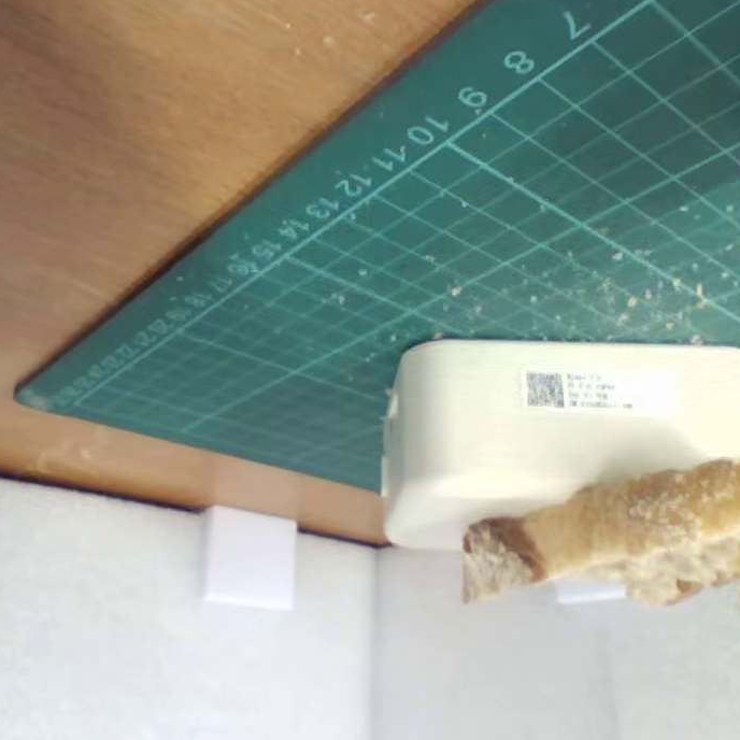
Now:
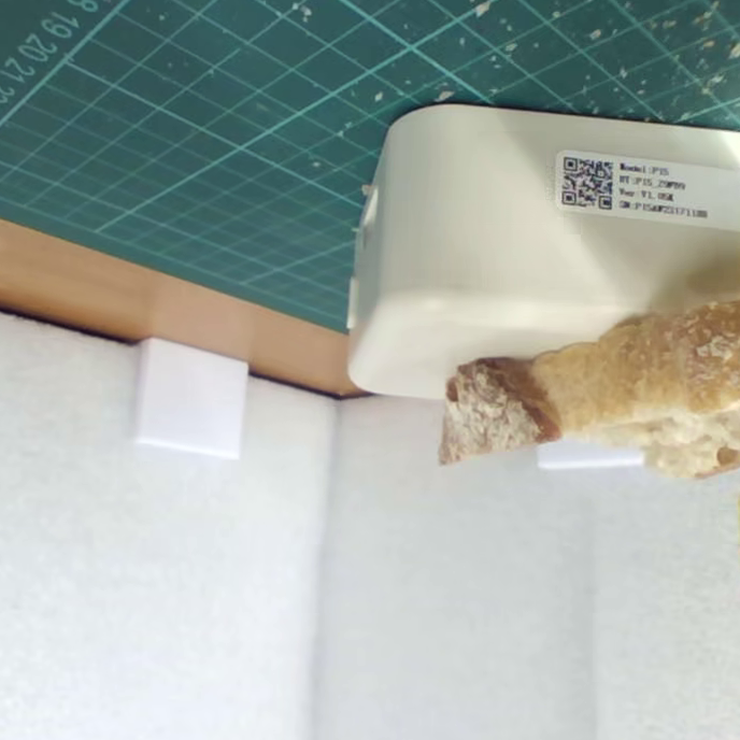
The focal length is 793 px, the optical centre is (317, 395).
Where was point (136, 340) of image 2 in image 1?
[200, 508]
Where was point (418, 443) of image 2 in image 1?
[448, 584]
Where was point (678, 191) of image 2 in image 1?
[610, 391]
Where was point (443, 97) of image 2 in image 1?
[438, 335]
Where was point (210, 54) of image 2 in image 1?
[276, 322]
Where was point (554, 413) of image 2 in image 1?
[541, 559]
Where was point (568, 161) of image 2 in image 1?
[529, 375]
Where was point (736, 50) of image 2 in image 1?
[631, 301]
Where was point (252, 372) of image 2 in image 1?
[300, 529]
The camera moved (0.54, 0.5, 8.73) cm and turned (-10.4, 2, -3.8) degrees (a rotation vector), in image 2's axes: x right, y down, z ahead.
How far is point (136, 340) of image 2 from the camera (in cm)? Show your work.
In image 1: (200, 508)
Lens distortion: small
With the camera's turn undone = (200, 508) rotated by (10.4, -2, 3.8) degrees = (170, 355)
Shift in x = 170 - 136 = 34 px
Pixels from centre = 170 - 317 = -147 px
Depth = (focal length * move right - pixels from centre * move ahead) / shift = (793 * 0.54 - (-147) * 8.73) / 34 = (428.22 - (-1283.31)) / 34 = 1711.53 / 34 = 50.3 cm
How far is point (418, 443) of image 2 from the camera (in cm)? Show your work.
In image 1: (448, 584)
Lens distortion: small
With the camera's turn undone = (448, 584) rotated by (10.4, -2, 3.8) degrees = (409, 443)
Shift in x = 409 - 418 = -9 px, too small to triangulate
Depth by eye: about 54.7 cm
